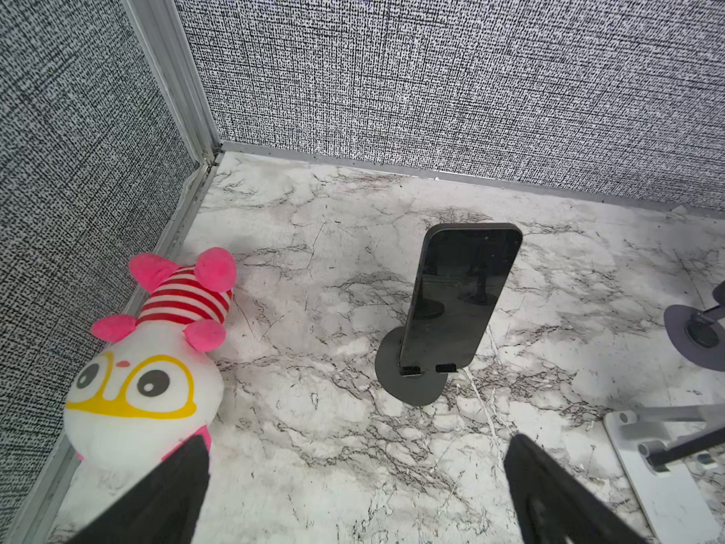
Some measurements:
The nearer to the camera, of the dark round-based stand @ x=413, y=390 and the pink-and-white plush toy @ x=152, y=368, is the pink-and-white plush toy.
The straight-line distance between the dark round-based stand @ x=413, y=390 and the pink-and-white plush toy @ x=152, y=368 is 10 inches.
The z-distance from the camera to the glossy black upright phone @ x=458, y=296 is 10 inches.
